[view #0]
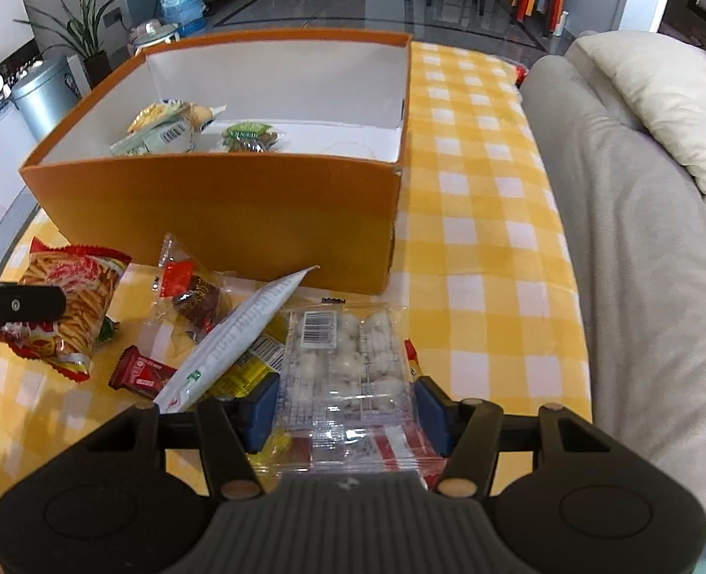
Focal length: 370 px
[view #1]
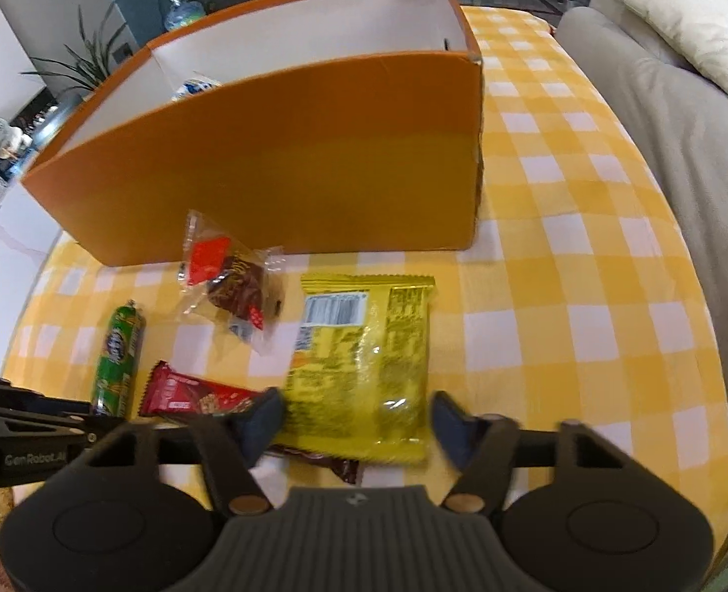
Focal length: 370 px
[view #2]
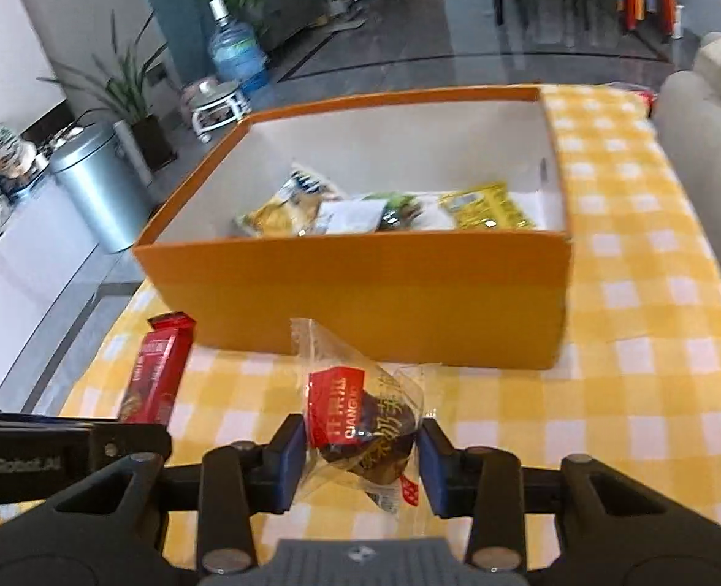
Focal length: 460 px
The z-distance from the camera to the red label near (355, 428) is 12.6 cm.
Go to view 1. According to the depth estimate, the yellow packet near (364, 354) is 15.9 cm from the camera.
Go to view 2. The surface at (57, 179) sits 122.2 cm from the camera.
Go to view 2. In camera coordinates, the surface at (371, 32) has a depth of 279.3 cm.
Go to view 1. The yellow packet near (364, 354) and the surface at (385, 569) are 11.9 cm apart.
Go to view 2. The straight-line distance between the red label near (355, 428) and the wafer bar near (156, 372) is 11.0 cm.
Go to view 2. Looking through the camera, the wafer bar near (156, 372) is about 18.9 cm away.
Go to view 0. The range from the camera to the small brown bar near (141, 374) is 21.4 cm.
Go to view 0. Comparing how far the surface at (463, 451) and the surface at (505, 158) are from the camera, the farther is the surface at (505, 158).
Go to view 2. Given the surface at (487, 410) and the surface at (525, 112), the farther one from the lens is the surface at (525, 112).
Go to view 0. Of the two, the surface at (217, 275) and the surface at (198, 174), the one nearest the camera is the surface at (198, 174).
